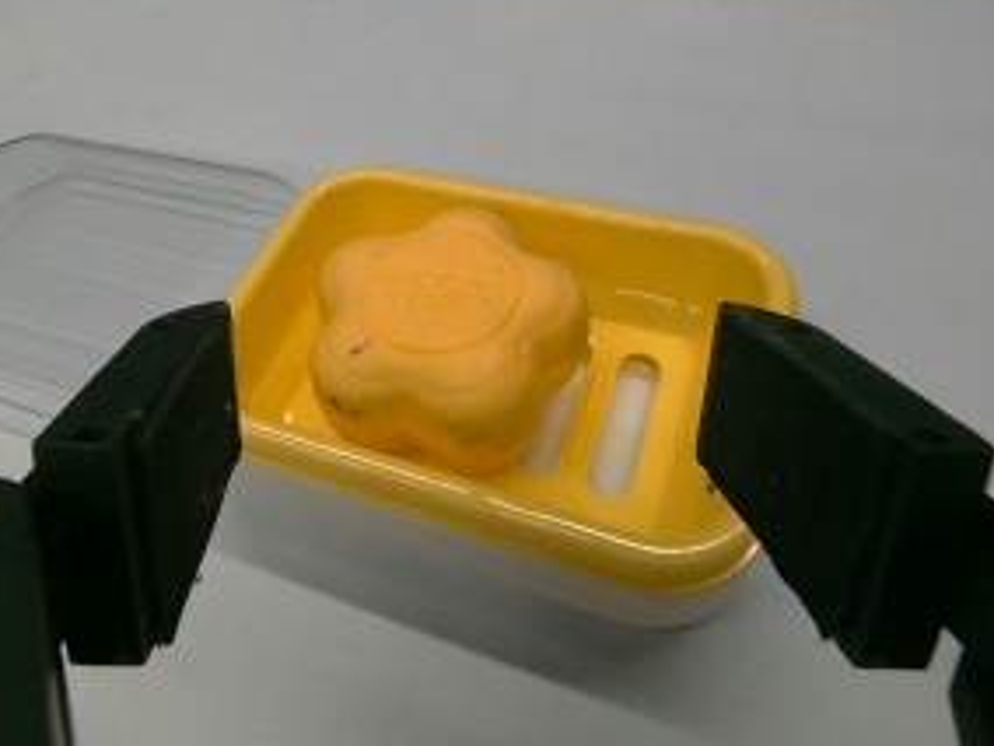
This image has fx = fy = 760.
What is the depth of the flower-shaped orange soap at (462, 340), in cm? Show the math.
Real size ~ 6.1 cm
Opposite edges: (318, 328), (587, 351)
Size in the image = sqrt((587 - 318)**2 + (351 - 328)**2) = 270 px
Distance = focal length * real size / size in the image = 760 * 6.1 / 270 = 17.2 cm
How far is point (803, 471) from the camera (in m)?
0.08
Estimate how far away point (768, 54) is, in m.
0.29
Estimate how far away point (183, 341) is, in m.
0.09
